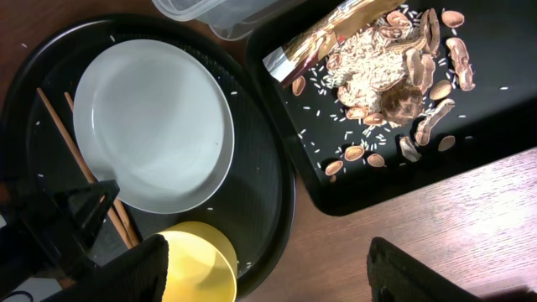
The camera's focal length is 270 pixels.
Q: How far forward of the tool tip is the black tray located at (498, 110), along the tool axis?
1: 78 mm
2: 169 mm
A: 2
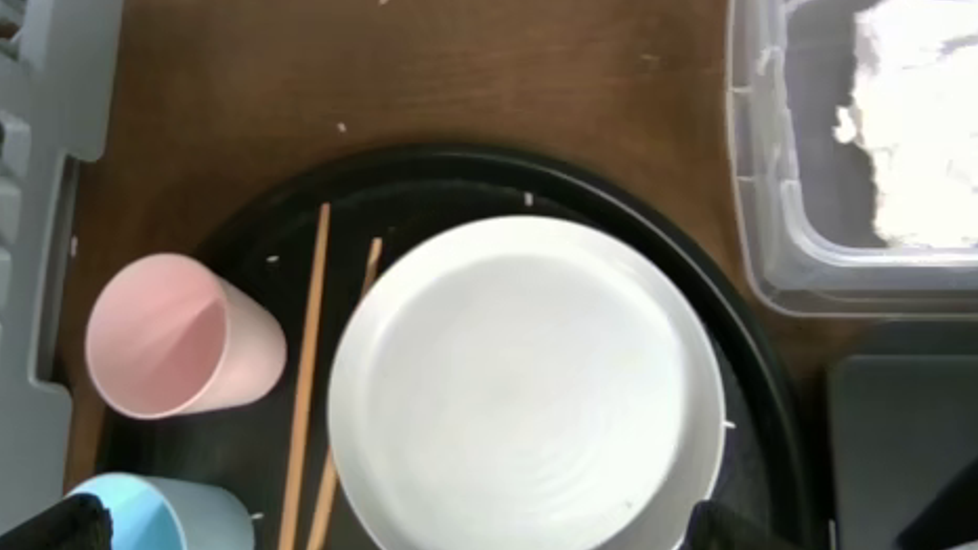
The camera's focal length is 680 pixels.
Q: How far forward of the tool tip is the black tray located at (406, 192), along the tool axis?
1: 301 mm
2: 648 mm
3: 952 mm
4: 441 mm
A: 1
